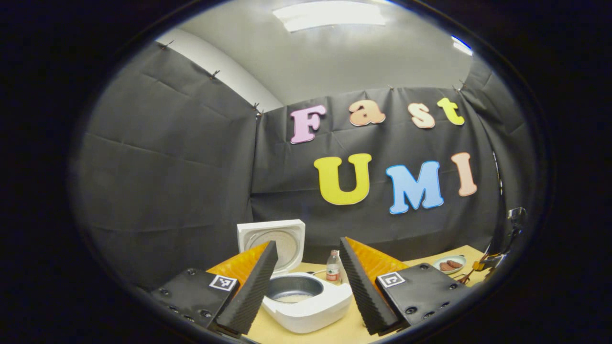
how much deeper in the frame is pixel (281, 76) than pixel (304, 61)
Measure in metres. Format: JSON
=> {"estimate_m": 0.40}
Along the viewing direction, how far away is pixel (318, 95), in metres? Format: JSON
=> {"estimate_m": 2.91}
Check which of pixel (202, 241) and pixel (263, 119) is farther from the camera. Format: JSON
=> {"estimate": "pixel (263, 119)"}
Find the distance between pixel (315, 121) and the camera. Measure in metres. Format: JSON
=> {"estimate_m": 1.10}
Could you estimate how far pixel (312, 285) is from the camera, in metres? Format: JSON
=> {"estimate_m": 0.43}
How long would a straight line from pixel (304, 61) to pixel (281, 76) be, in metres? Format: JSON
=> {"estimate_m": 0.61}
